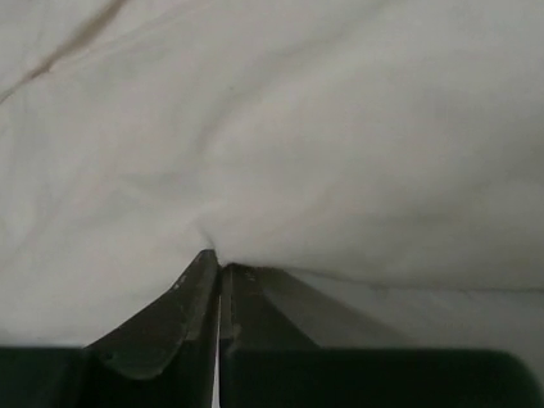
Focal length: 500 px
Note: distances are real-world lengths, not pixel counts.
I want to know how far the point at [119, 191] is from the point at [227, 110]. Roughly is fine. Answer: 6 centimeters
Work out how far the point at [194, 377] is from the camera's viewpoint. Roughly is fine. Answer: 9 centimeters
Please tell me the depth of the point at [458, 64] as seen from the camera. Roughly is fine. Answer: 11 centimeters
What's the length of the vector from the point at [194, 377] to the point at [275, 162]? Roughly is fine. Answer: 6 centimeters
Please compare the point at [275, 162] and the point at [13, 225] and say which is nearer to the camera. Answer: the point at [275, 162]
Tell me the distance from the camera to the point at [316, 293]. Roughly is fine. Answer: 13 centimeters
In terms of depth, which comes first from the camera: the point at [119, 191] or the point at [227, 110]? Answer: the point at [227, 110]
